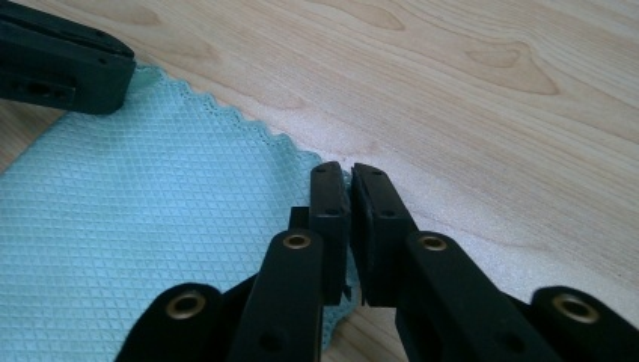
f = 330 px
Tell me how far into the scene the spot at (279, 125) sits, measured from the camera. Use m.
About 0.127 m.
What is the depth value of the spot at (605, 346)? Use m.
About 0.048 m.
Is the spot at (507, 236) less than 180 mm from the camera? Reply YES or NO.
YES.
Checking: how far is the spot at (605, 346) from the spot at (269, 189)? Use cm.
About 8.1 cm.
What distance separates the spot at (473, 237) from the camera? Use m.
About 0.108 m.
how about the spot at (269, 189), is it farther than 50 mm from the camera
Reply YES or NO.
YES.
